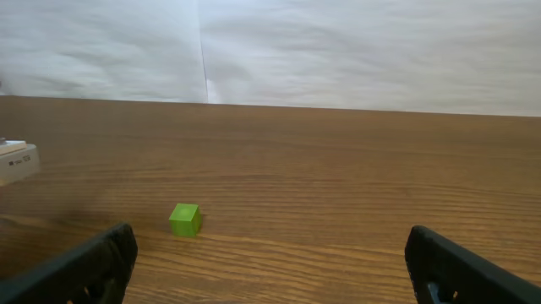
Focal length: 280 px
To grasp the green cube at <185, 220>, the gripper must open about 4cm.
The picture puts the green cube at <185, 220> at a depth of 30cm.
